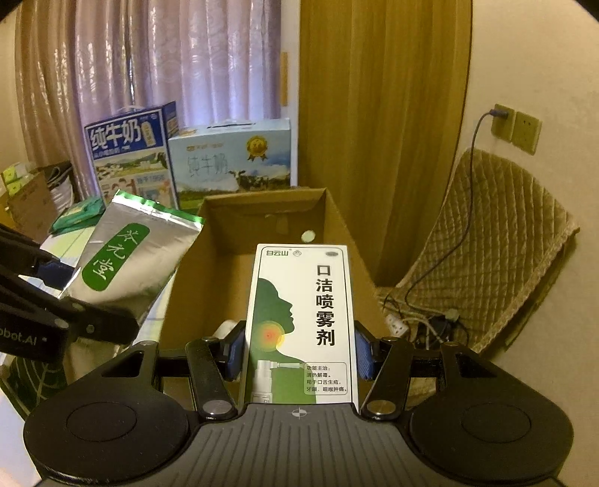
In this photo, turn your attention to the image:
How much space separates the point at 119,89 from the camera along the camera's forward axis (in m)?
1.115

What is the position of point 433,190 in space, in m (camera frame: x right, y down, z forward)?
(0.448, -0.228, 0.835)

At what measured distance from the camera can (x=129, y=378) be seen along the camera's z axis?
2.37 inches

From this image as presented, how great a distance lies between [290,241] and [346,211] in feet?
1.244

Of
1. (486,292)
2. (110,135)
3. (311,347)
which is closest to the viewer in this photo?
(311,347)

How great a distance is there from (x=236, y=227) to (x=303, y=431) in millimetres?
466

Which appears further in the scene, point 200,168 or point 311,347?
point 200,168

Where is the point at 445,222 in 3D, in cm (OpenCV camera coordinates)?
(43.5, -10.8, 74.5)

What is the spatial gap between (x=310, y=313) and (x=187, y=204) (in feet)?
1.969

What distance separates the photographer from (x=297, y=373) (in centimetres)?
11.2

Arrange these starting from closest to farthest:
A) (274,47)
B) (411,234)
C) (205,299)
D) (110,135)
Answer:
1. (205,299)
2. (110,135)
3. (411,234)
4. (274,47)

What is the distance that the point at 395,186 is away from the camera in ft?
2.675

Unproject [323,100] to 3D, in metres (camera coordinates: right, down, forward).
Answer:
(0.065, -0.407, 0.636)

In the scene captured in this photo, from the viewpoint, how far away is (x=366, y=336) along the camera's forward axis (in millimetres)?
111

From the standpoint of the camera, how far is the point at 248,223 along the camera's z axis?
1.611 feet

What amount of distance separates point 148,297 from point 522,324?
73.8 cm

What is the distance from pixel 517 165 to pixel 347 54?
49.4 centimetres

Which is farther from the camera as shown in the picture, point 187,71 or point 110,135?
point 187,71

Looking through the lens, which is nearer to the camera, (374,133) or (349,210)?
(374,133)

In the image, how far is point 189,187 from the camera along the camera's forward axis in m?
0.612

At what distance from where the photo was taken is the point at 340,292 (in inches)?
5.41

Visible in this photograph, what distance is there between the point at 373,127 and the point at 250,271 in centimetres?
51.8

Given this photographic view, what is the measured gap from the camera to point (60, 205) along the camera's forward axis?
1188 millimetres
